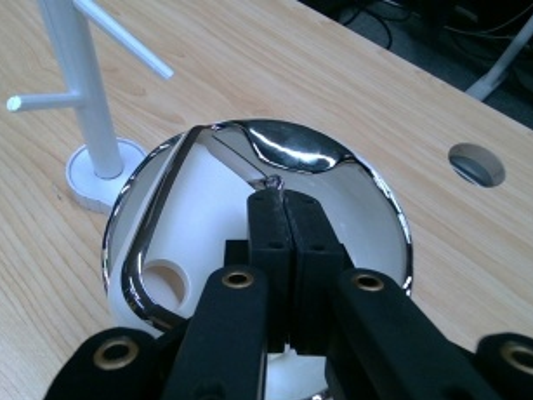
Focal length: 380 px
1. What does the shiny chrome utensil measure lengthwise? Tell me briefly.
Best guess, 4.3cm.
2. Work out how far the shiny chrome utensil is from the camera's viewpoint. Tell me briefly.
Close to 15.2cm.
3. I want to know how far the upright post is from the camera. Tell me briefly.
The upright post sits about 20.5cm away.
